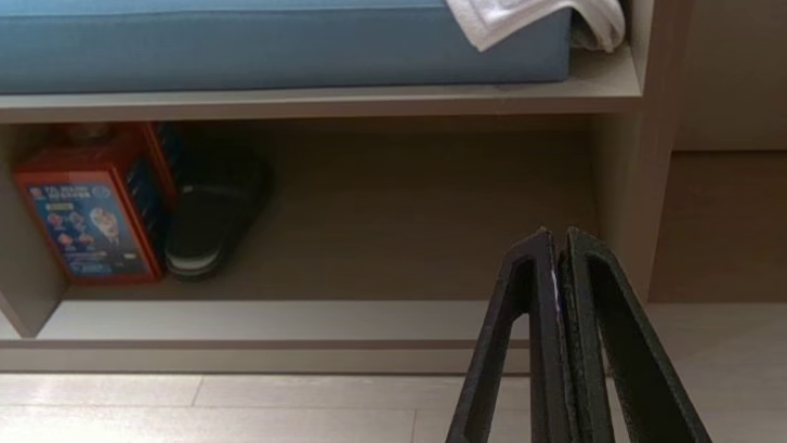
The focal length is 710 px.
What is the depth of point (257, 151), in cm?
123.6
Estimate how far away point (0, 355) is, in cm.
97.6
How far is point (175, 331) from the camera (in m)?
0.952
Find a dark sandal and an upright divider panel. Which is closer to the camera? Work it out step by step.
Dark sandal: at (218, 213), depth ≈ 103.3 cm
Upright divider panel: at (629, 167), depth ≈ 75.0 cm
Depths: 75.0 < 103.3
Closer to the camera: upright divider panel
